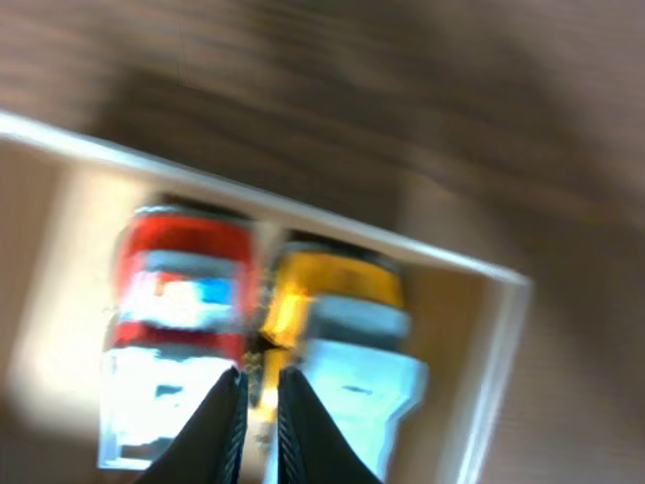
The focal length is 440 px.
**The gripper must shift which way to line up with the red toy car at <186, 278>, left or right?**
Going by the photo, left.

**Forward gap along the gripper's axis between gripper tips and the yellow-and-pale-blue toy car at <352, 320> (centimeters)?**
Approx. 6.7 centimeters.

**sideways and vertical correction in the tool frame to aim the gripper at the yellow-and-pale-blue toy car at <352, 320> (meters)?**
Shift 0.035 meters to the right and 0.025 meters down.

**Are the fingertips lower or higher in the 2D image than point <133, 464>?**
The fingertips are higher in the 2D image.

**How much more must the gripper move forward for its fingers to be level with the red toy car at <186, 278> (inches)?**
About 2.7 inches.

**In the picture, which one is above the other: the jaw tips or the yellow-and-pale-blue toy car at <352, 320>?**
In the picture, the yellow-and-pale-blue toy car at <352, 320> is above the jaw tips.

